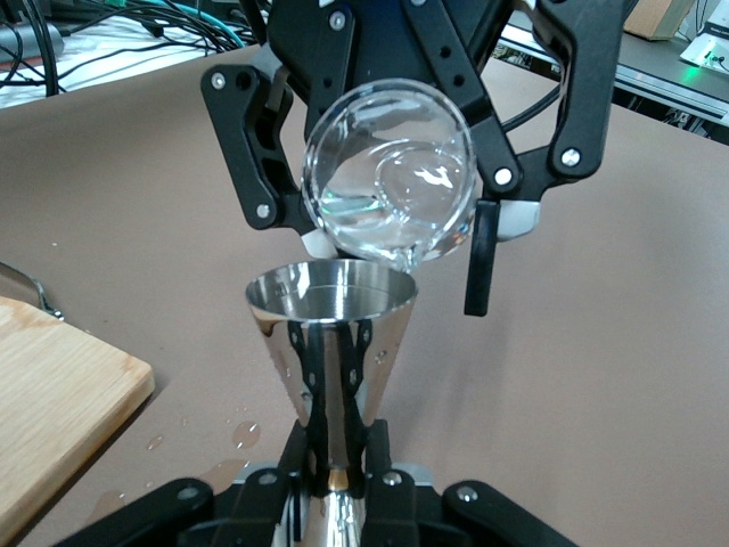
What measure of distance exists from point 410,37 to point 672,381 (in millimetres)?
323

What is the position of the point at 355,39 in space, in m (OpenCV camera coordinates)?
(-0.005, -0.084, 0.154)

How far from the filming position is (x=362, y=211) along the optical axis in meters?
0.157

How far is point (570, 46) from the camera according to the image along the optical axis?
13.9cm

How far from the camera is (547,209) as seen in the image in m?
0.498

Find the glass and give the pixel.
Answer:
(392, 176)

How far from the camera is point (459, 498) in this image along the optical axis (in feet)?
0.352

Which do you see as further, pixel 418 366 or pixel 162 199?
pixel 162 199

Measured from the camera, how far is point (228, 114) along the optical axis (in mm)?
168

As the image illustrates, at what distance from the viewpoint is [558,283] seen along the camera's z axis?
1.287 ft

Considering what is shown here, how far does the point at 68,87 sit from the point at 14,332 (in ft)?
1.166

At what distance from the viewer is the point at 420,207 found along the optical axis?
0.153 metres

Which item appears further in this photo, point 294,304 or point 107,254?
point 107,254

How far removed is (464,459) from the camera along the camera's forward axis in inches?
9.52

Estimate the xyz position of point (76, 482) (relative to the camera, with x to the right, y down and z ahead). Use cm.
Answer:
(-12.6, 8.8, 18.9)

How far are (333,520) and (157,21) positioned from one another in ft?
2.430

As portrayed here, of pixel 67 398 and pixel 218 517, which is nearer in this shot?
pixel 218 517

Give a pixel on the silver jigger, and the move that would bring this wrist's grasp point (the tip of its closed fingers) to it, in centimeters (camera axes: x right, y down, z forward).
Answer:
(334, 332), offset (0.2, -5.0, -6.3)

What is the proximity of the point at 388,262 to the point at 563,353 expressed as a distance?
0.225m
